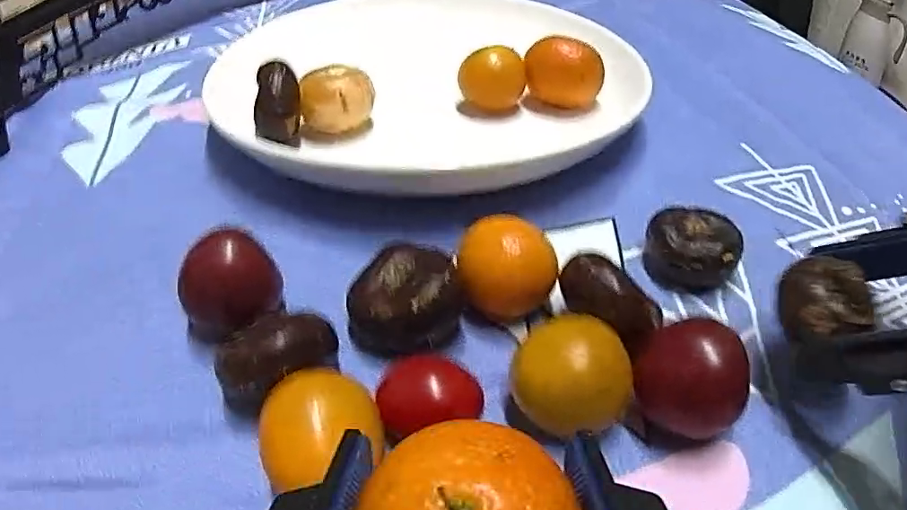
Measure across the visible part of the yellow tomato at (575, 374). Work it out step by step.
Physical size ≈ 3.6 cm
Edges: (509, 387), (631, 364)
Size in pixels = √((631 - 509)² + (387 - 364)²) = 124 px
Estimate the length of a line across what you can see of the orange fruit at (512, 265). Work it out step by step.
Physical size ≈ 3.4 cm
Edges: (460, 283), (555, 252)
Size in pixels = √((555 - 460)² + (283 - 252)²) = 100 px
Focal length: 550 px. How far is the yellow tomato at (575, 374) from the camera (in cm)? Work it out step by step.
Distance = focal length · physical size / size in pixels = 550 · 3.6 / 124 = 16.0 cm
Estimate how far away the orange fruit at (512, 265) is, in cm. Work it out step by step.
Distance = focal length · physical size / size in pixels = 550 · 3.4 / 100 = 18.7 cm
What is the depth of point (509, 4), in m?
0.365
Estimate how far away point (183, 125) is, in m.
0.303
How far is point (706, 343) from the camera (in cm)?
15.2
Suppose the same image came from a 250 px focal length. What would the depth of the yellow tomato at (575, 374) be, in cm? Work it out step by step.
Distance = focal length · physical size / size in pixels = 250 · 3.6 / 124 = 7.3 cm
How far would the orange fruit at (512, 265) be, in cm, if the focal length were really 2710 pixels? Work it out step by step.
Distance = focal length · physical size / size in pixels = 2710 · 3.4 / 100 = 92.1 cm
